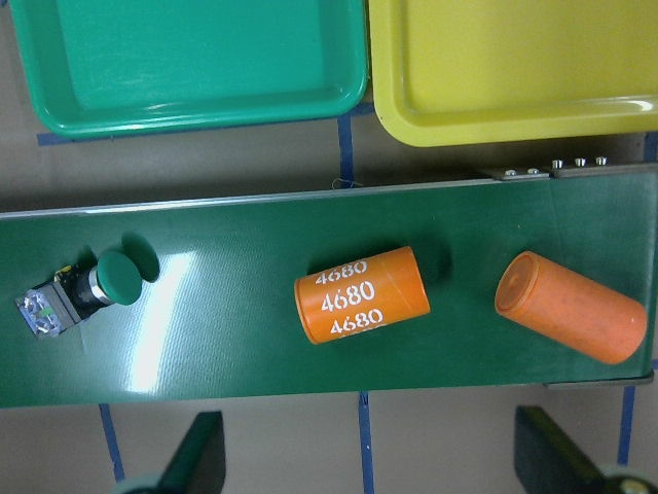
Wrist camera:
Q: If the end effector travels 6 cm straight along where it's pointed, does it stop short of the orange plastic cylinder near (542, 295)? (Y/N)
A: Y
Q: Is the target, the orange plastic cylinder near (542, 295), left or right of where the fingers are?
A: right
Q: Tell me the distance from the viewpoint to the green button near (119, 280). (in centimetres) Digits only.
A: 32.6
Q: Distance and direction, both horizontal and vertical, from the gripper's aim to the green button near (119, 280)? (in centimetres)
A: left by 15.7, up by 1.6
